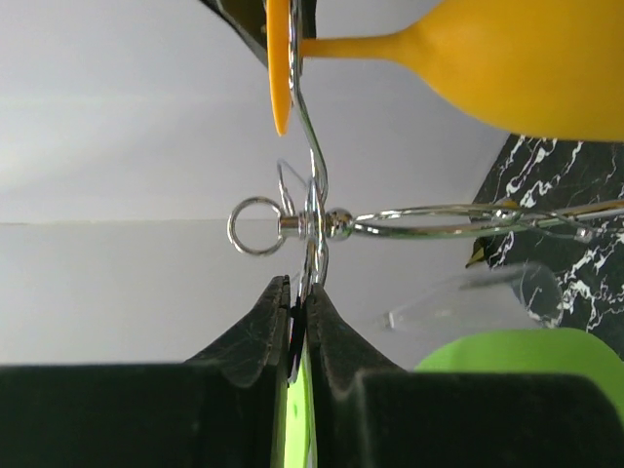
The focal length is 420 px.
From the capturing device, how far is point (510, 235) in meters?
0.605

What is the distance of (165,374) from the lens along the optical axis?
3.3cm

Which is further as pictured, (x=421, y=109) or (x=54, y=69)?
(x=421, y=109)

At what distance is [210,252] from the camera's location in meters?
0.652

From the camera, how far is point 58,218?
63.6cm

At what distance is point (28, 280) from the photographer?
59.0cm

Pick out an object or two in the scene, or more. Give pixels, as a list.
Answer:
- orange wine glass (562,58)

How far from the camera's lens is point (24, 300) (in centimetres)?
57.4

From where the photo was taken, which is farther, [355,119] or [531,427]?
[355,119]

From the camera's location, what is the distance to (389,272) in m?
0.662

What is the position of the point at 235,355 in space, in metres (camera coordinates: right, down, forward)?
(-0.015, 0.023, 0.080)

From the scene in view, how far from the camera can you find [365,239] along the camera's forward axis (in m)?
0.693

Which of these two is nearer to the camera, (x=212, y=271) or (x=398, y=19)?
(x=398, y=19)

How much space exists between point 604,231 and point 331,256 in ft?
1.188

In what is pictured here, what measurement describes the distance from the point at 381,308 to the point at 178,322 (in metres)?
0.292

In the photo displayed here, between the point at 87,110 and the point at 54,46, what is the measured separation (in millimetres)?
80

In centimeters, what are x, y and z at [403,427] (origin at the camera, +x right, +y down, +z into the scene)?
(0.7, 1.4, 3.0)

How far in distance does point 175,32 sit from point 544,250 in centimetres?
50.0
